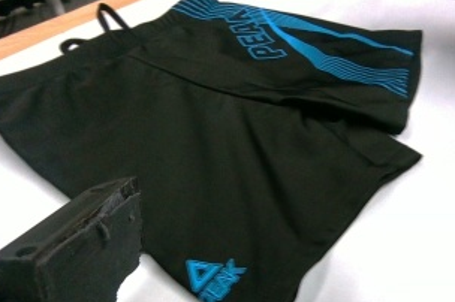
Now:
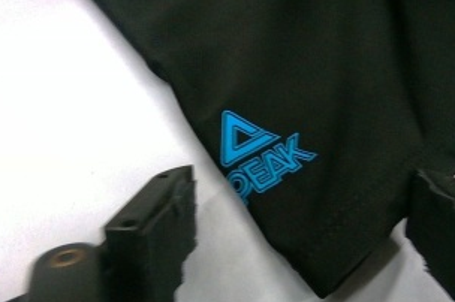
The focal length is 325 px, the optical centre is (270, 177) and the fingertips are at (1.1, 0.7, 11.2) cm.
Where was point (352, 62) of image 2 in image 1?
[254, 208]
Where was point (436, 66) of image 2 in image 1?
[301, 195]
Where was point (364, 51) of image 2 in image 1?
[260, 200]
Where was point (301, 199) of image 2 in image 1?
[242, 296]
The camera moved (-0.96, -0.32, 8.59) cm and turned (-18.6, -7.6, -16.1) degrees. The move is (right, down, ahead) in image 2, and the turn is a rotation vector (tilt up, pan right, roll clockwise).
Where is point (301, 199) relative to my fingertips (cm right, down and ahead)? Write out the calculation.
Same point in image 1: (242, 296)
Lens distortion: small
Corrected for the turn = (242, 296) rotated by (18.6, 7.6, 16.1) degrees = (270, 181)
Shift in x = 270 - 301 = -31 px
Pixels from centre = 270 - 270 = 0 px
Depth = (focal length · move right - pixels from centre · move ahead) / shift = (325 · (-0.96) - 0 · 8.59) / (-31) = (-312 - 0) / (-31) = -312 / (-31) = 10.1 cm
Right of the camera = (x - centre x) · depth / focal length = (301 - 270) · 10.1 / 325 = 1.0 cm
Down from the camera = (y - centre y) · depth / focal length = (199 - 177) · 10.1 / 325 = 0.7 cm
From the fingertips = (right, down, depth) - fingertips = (1.0, 0.7, 10.1) - (1.1, 0.7, 11.2) = (-0.1, 0.0, -1.1) cm
Between the fingers? yes
